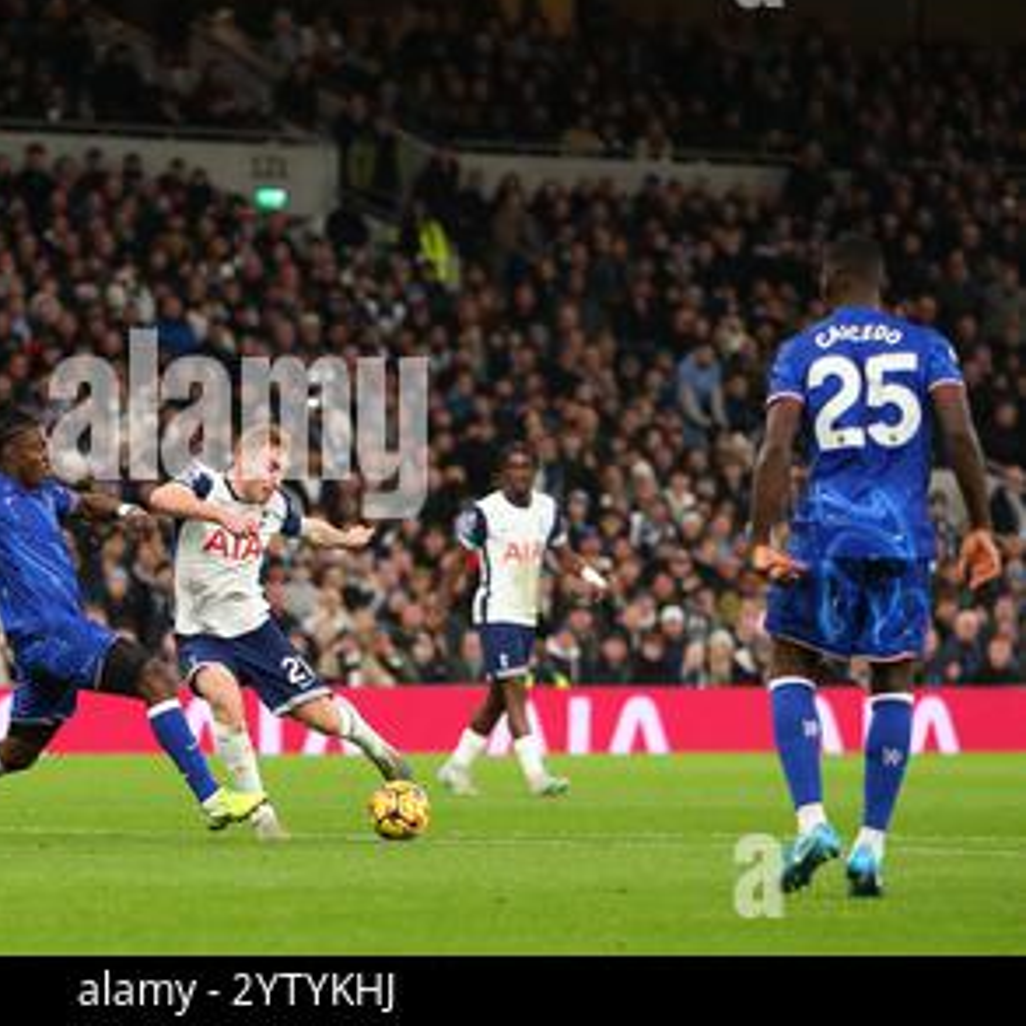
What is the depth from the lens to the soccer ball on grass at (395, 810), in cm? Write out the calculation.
Edges: (368, 810), (430, 810)
Physical size across the line of sight ~ 31.3 cm
Size in the image = 430 - 368 = 62 px
Focal length ~ 3490 px
Depth = focal length * physical size / size in the image = 3490 * 31.3 / 62 = 1761.9 cm
